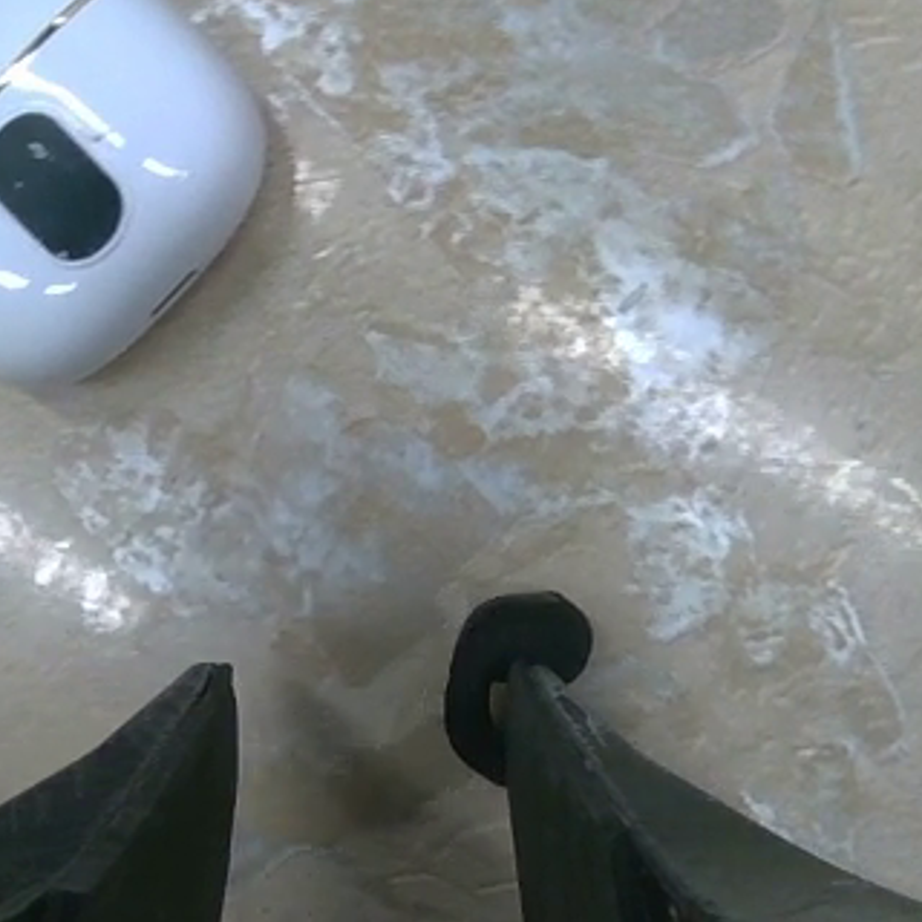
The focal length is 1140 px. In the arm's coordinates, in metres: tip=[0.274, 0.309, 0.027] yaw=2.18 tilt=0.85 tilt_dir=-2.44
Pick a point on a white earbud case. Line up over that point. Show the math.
White earbud case: at (53, 168)
Spot straight below the gripper: (381, 674)
Error right in the picture ≈ -0.037 m
Error up in the picture ≈ 0.065 m
Picture right, in the arm's axes = (cos(yaw), sin(yaw)) = (cos(2.18), sin(2.18)) = (-0.572, 0.820)
Picture up, in the arm's axes = (-sin(yaw), cos(yaw)) = (-0.820, -0.572)
Move = error right · picture right + error up · picture up = -0.037 · (-0.572, 0.820) + 0.065 · (-0.820, -0.572) = (-0.032, -0.068) m
Target = tip + move = (0.274, 0.309) + (-0.032, -0.068) = (0.242, 0.241) m
Distance to move = √((-0.032)² + (-0.068)²) = 0.075 m
Lined up already (within 0.02 m)? 0.075 ≥ 0.02, so no
